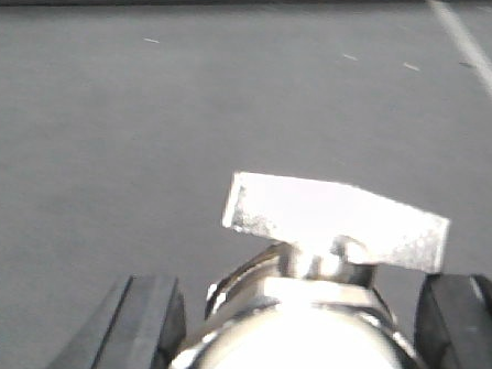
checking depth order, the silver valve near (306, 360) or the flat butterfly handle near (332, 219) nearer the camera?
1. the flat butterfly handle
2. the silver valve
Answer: 2. the silver valve
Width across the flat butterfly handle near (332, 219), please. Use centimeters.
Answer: 1.4 cm
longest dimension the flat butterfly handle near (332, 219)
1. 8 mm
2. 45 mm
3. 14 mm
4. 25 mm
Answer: 2. 45 mm
